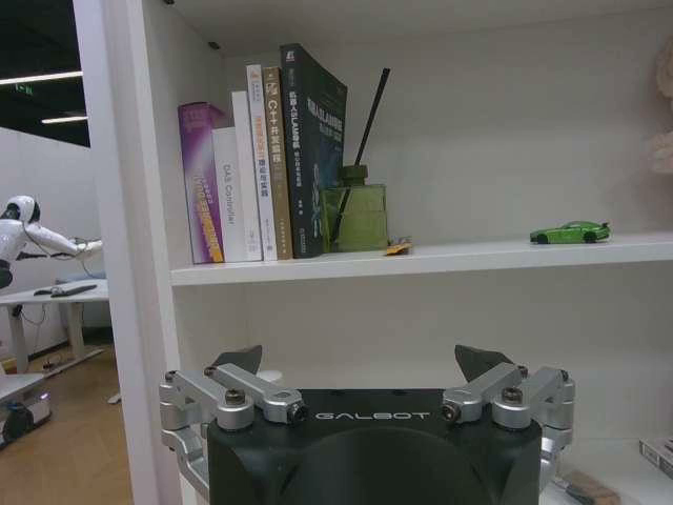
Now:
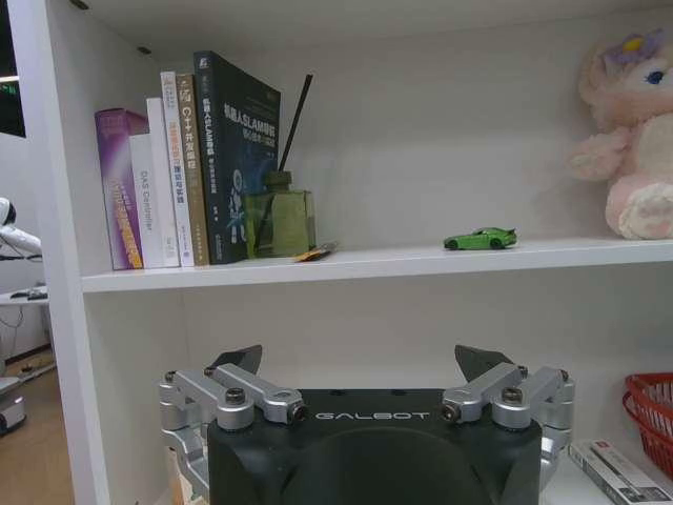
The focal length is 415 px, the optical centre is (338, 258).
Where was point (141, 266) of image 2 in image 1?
[222, 260]
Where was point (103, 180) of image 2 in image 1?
[185, 174]
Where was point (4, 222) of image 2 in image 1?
[29, 220]
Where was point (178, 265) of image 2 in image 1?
[260, 259]
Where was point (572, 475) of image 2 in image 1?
[647, 474]
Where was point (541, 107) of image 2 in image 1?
[613, 101]
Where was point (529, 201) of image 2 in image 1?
[599, 196]
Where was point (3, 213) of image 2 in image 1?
[28, 211]
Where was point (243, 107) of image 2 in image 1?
[319, 101]
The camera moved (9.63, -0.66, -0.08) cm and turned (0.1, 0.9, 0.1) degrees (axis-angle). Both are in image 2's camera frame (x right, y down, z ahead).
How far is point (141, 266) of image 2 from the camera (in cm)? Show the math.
Match in image 1: (222, 260)
Lens distortion: small
Corrected for the turn = (222, 260) rotated by (-0.1, -0.9, -0.1) degrees = (215, 261)
Disparity in x = 215 - 141 = 74 px
Pixels from centre = 215 - 338 = -123 px
Depth = (focal length · move right - pixels from centre · move ahead) / disparity = (415 · 9.63 - (-123) · (-0.08)) / 74 = (3996.45 - 9.84) / 74 = 3986.61 / 74 = 53.9 cm
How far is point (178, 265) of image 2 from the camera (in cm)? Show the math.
Match in image 1: (260, 259)
Lens distortion: small
Corrected for the turn = (260, 259) rotated by (-0.1, -0.9, -0.1) degrees = (253, 260)
Disparity in x = 253 - 178 = 75 px
Pixels from centre = 253 - 338 = -85 px
Depth = (focal length · move right - pixels from centre · move ahead) / disparity = (415 · 9.63 - (-85) · (-0.08)) / 75 = (3996.45 - 6.8) / 75 = 3989.65 / 75 = 53.2 cm
